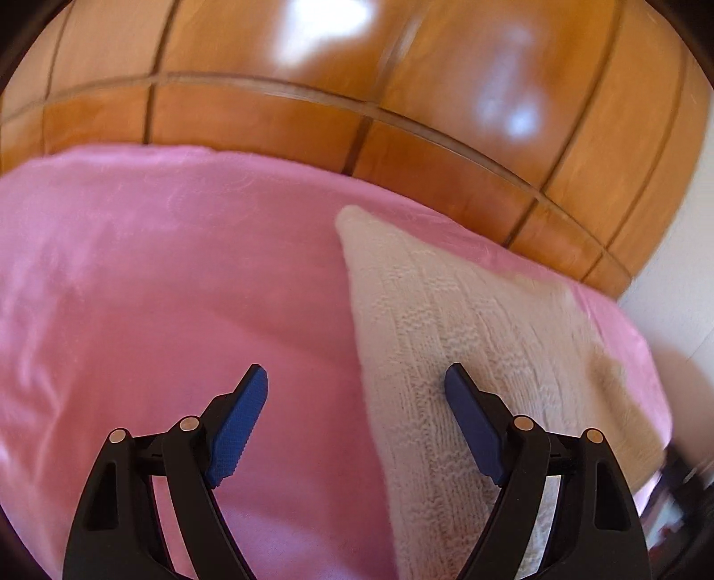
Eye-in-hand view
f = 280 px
The picture puts point (590, 269) at a depth of 660 mm.
Out of point (299, 134) and point (329, 391), the one further from the camera is point (299, 134).
Of point (193, 207) and point (473, 85), the one with the larger depth is point (473, 85).
From the lens, point (249, 110) is about 344 mm away.
The distance between the lens and point (402, 204) is 464 mm.
The Euclidean distance from point (402, 204) to point (590, 269) measures 704 mm.
